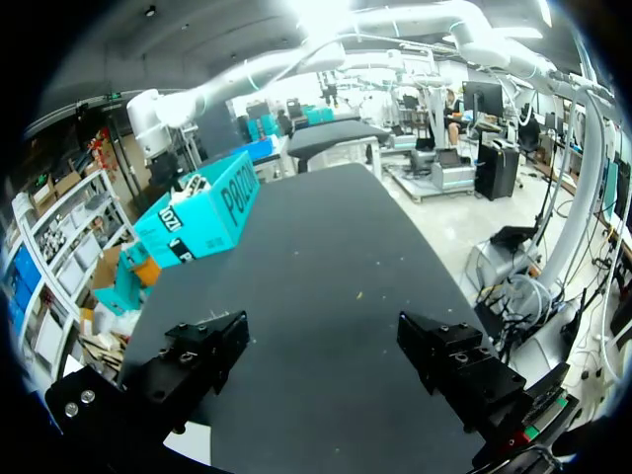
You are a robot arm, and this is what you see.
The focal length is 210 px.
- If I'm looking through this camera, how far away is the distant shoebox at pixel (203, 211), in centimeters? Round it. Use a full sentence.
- Measured from the camera, the distant shoebox at pixel (203, 211) is 41 centimeters away.
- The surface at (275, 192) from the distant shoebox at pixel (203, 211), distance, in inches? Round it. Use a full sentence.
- As the crow flies, the surface at (275, 192) to the distant shoebox at pixel (203, 211) is 13 inches.
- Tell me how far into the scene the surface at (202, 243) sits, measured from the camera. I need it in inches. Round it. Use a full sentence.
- The distance from the camera to the surface at (202, 243) is 18 inches.
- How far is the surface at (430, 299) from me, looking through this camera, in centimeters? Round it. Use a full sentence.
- Along the camera's viewing axis, the surface at (430, 299) is 27 centimeters out.
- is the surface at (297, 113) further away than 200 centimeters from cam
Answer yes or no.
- yes
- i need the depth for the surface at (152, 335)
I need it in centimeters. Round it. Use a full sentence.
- From where the picture was taken, the surface at (152, 335) is about 30 centimeters away.
